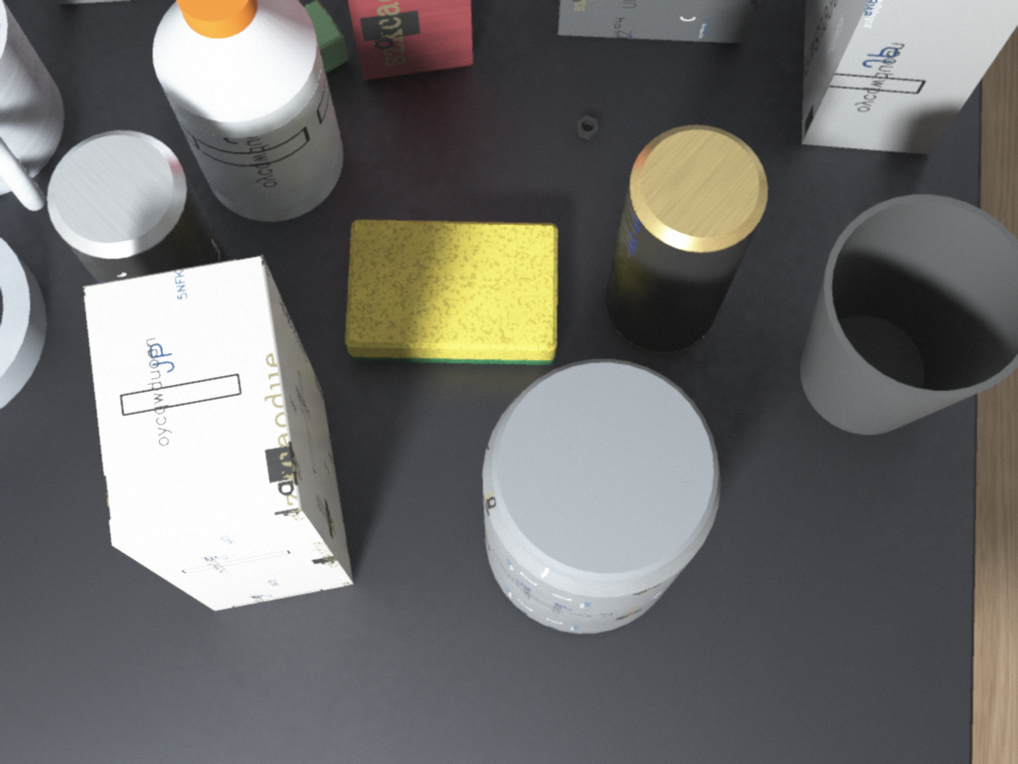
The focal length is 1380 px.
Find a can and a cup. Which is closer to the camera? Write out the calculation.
Can: pixel (129, 209), depth ≈ 52.2 cm
Cup: pixel (912, 313), depth ≈ 63.3 cm
Depths: 52.2 < 63.3
Answer: can
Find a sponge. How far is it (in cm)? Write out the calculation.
Location: (452, 291)
Opposite edges: (348, 290), (556, 294)
Size in the image = √((556 - 348)² + (294 - 290)²) = 208 px
True size ≈ 9.5 cm
Distance from the camera = focal length × true size / size in the image = 1380 × 9.5 / 208 = 63.0 cm
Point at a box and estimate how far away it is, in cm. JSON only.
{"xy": [215, 435], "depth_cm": 45.9}
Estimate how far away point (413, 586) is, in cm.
61.6
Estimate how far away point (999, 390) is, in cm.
130.9
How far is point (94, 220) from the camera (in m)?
0.521
